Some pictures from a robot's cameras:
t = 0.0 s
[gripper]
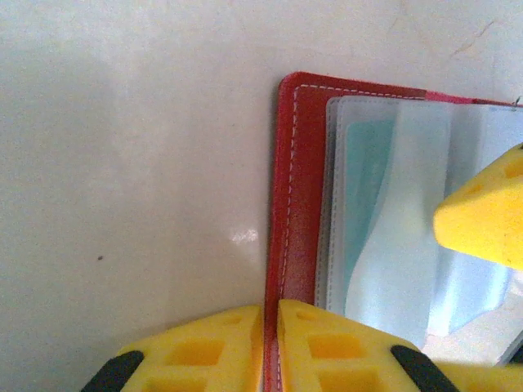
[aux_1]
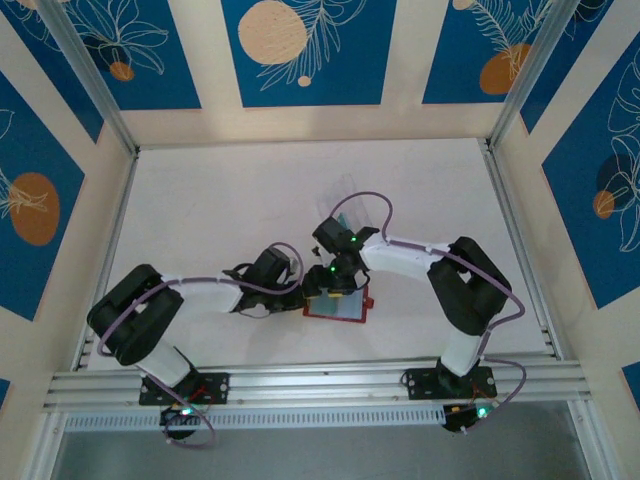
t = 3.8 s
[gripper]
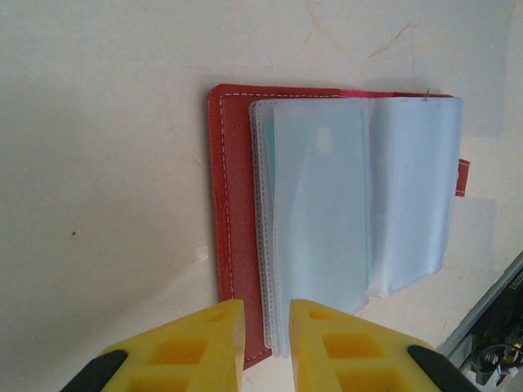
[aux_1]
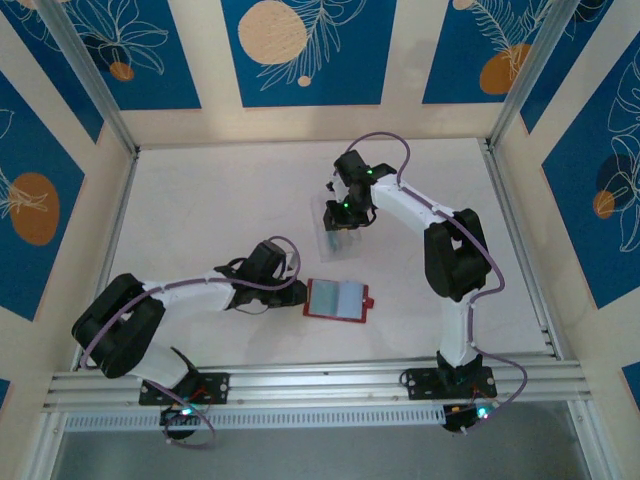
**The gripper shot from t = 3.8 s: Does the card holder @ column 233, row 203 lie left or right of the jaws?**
left

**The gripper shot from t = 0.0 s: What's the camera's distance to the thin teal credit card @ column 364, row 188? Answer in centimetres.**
about 9.4 cm

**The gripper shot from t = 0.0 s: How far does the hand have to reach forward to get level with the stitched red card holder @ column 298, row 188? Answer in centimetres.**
about 1.0 cm

